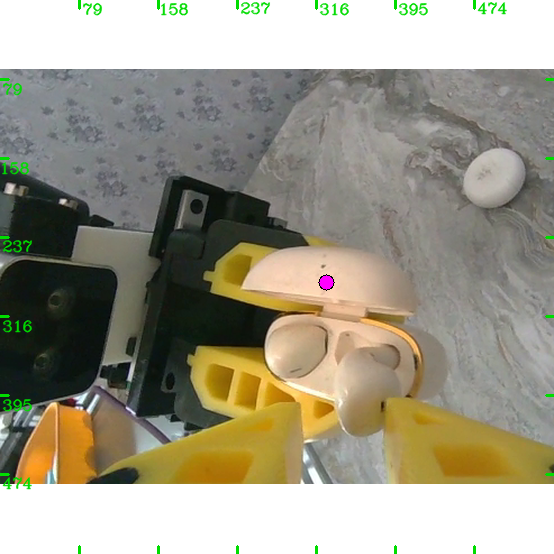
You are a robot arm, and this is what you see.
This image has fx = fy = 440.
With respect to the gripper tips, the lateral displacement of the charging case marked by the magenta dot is 0.4cm to the left.
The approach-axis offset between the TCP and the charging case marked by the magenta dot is 4.0cm.
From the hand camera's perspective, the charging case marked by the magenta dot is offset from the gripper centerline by 1.1cm up.
